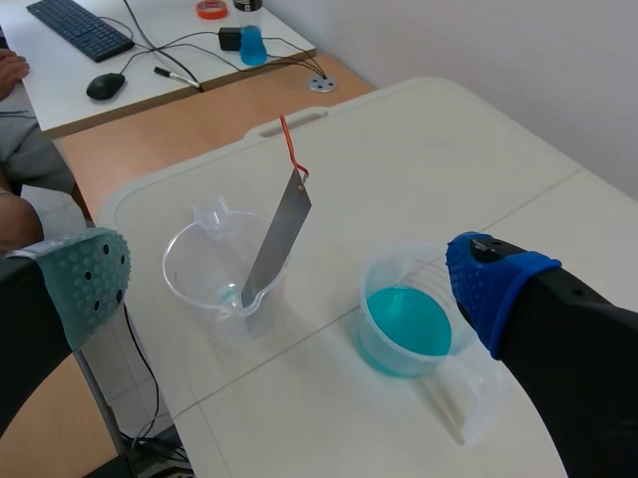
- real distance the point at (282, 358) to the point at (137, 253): 184 mm.
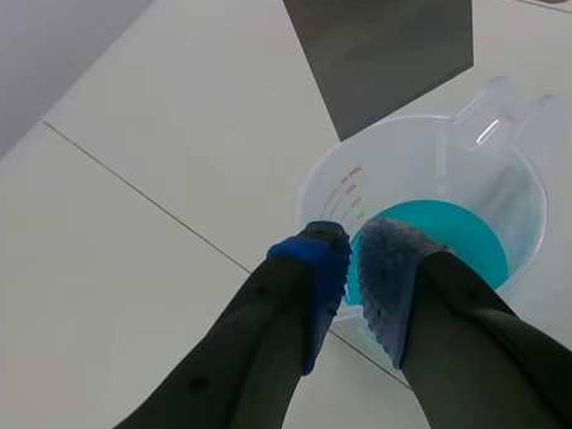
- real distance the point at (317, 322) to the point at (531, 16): 309 mm.
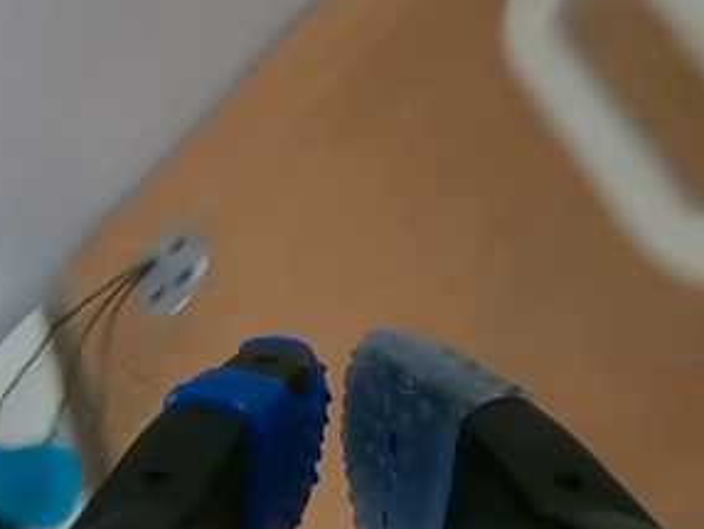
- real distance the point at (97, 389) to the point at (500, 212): 377 mm.
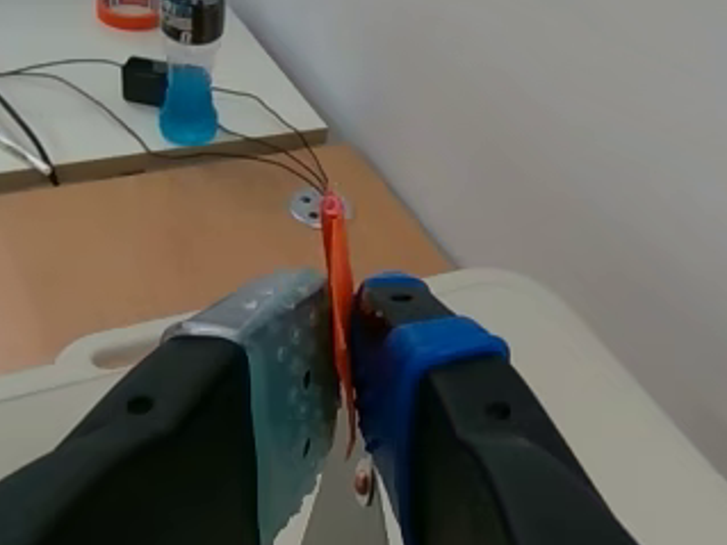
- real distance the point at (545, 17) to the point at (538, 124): 99 mm.
